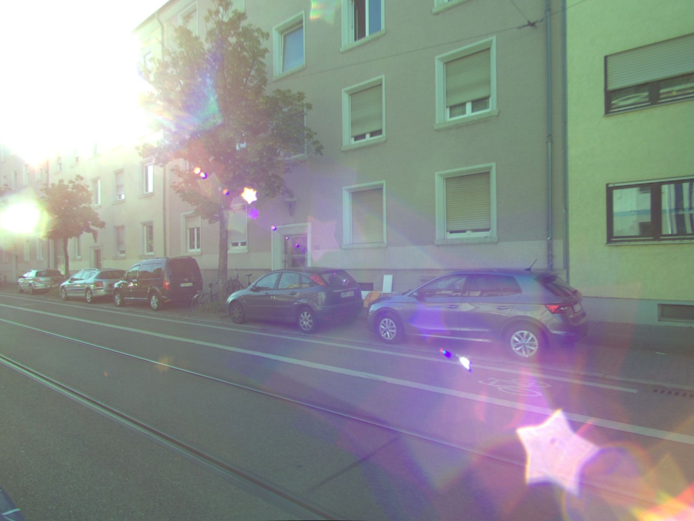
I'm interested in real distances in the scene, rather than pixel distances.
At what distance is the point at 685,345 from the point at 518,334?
299 centimetres

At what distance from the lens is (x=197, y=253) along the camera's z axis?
1975 cm

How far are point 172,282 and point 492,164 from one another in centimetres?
1073

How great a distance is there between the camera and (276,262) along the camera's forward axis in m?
16.2

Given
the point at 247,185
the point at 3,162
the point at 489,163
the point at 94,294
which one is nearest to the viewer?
the point at 489,163

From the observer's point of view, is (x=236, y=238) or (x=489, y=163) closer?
(x=489, y=163)

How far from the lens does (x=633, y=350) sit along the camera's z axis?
7963mm

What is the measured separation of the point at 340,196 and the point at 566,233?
6.76 m

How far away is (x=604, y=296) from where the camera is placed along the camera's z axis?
9881 mm

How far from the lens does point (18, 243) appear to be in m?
36.7

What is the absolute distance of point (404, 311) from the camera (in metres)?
8.42

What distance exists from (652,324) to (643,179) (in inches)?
114

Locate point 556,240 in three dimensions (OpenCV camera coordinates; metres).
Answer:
(4.81, -0.45, 10.33)

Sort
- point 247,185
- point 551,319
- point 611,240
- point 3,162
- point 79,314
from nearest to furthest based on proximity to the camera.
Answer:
1. point 551,319
2. point 611,240
3. point 247,185
4. point 79,314
5. point 3,162

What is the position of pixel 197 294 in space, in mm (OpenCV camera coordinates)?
(-4731, 1025, 13352)

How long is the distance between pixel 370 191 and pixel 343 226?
1401 mm

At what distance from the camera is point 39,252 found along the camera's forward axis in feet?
110

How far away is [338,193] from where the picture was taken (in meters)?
14.3

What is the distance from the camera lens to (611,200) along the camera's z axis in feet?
31.9

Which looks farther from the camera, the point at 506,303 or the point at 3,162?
the point at 3,162

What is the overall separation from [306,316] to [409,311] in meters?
2.69

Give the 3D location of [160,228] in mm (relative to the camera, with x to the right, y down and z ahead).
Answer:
(-9499, -1599, 21403)

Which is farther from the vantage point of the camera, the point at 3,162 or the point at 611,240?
the point at 3,162
